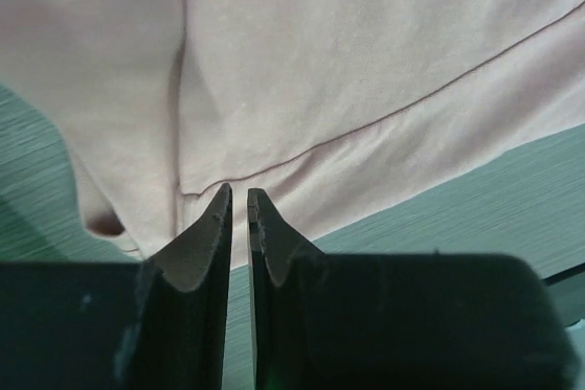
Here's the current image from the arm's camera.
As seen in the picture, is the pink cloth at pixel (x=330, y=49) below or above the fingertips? Above
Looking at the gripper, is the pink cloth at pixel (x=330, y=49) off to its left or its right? Right
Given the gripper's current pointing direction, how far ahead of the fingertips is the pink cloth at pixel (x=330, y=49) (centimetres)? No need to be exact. 6 cm
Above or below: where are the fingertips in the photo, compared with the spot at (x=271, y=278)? Above
